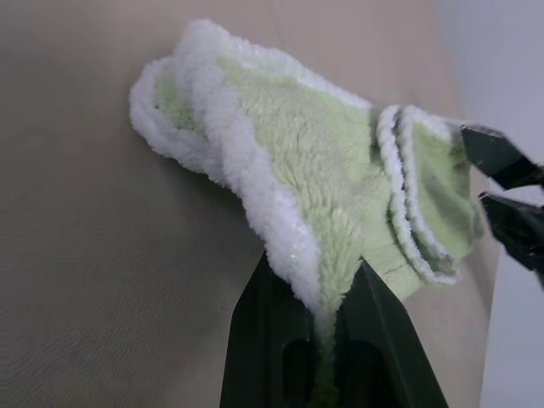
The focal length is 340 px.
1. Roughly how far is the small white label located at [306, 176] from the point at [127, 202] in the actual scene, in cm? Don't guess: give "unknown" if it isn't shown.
unknown
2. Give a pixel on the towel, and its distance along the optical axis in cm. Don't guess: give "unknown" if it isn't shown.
[324, 170], 7.0cm
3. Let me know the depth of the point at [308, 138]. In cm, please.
7.4cm
